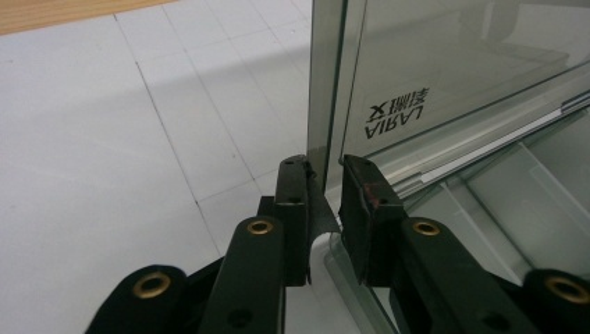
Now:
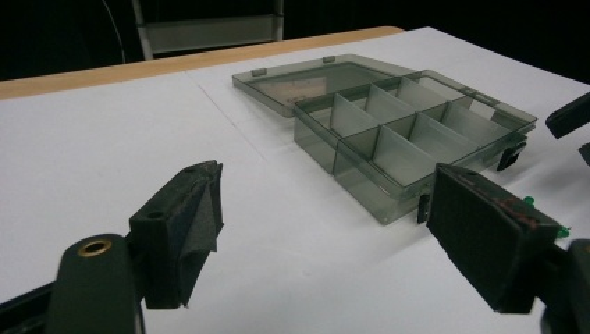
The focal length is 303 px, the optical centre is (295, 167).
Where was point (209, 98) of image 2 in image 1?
[154, 105]
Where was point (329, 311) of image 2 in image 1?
out of view
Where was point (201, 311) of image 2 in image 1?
out of view
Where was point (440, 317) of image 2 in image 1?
out of view
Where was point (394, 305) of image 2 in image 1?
out of view
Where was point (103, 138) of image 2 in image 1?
out of view
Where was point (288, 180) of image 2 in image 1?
out of view
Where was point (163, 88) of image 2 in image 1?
[61, 68]
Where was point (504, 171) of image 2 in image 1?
out of view
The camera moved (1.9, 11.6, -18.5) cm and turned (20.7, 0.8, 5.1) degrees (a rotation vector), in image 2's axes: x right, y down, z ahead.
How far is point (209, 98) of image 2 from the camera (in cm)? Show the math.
Match in image 1: (154, 105)
Lens distortion: small
Without the rotation = (154, 105) rotated by (-20.7, -0.8, -5.1) degrees = (149, 229)
Disparity in y = 229 - 98 = 131 px
Pixels from centre = 229 - 167 = 62 px
Depth = (focal length · move down - pixels from centre · move ahead) / disparity = (303 · 11.6 - 62 · (-18.5)) / 131 = (3514.8 - (-1147)) / 131 = 4661.8 / 131 = 35.6 cm
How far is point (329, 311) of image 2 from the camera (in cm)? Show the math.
Match in image 1: out of view, so can't triangulate
Depth by eye ≈ 17.4 cm
